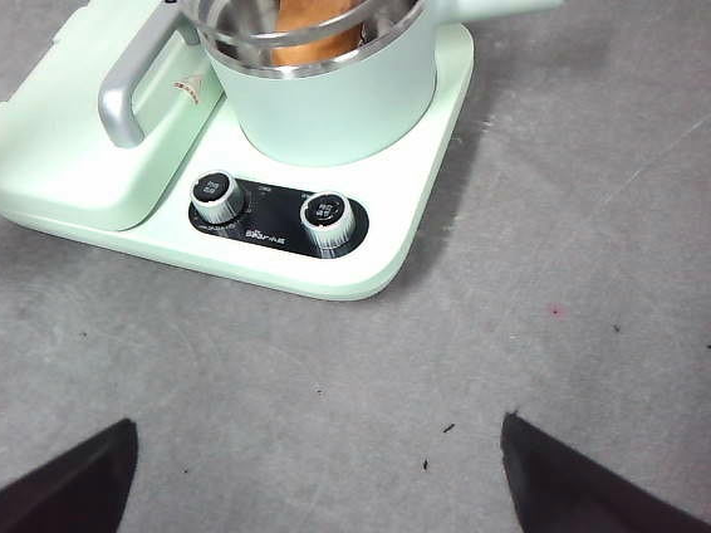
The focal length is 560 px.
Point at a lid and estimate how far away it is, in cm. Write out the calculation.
Pixel: (45, 157)
Edge pixels: (29, 213), (175, 34)
Apparent size = √((175 - 29)² + (213 - 34)²) = 231 px
Real size ≈ 17.7 cm
Distance from the camera = focal length · real size / apparent size = 560 · 17.7 / 231 = 42.9 cm
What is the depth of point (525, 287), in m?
0.39
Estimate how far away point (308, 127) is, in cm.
37.5
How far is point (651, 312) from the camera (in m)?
0.36
